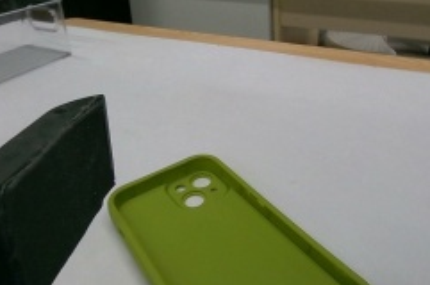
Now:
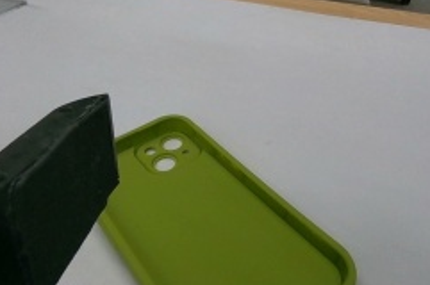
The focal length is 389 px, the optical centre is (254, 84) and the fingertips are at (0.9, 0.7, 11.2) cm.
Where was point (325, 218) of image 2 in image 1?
[348, 254]
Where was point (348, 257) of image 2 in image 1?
out of view
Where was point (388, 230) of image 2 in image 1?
[411, 267]
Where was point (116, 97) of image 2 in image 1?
[149, 137]
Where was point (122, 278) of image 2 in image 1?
out of view
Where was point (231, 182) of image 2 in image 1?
[256, 218]
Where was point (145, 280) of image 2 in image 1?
out of view
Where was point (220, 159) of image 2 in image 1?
[246, 196]
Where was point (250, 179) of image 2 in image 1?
[276, 215]
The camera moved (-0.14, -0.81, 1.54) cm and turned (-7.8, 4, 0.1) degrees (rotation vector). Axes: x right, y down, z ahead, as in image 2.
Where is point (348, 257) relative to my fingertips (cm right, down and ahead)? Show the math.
In image 1: out of view, so can't triangulate
Depth ≈ 17.0 cm
Right of the camera = (x - centre x) * depth / focal length = (348 - 254) * 17.0 / 389 = 4.1 cm
Down from the camera = (y - centre y) * depth / focal length = (257 - 84) * 17.0 / 389 = 7.6 cm
Offset = (right, down, depth) - fingertips = (4.1, 7.6, 17.0) - (0.9, 0.7, 11.2) = (3.2, 6.9, 5.8) cm
Between the fingers? no
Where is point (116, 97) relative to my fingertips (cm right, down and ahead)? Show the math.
In image 1: (149, 137)
Lens distortion: small, but the point shifts too little to triangulate reliably
Depth ≈ 29.5 cm
Right of the camera = (x - centre x) * depth / focal length = (116 - 254) * 29.5 / 389 = -10.5 cm
Down from the camera = (y - centre y) * depth / focal length = (97 - 84) * 29.5 / 389 = 1.0 cm
Offset = (right, down, depth) - fingertips = (-10.5, 1.0, 29.5) - (0.9, 0.7, 11.2) = (-11.4, 0.3, 18.3) cm
Between the fingers? no
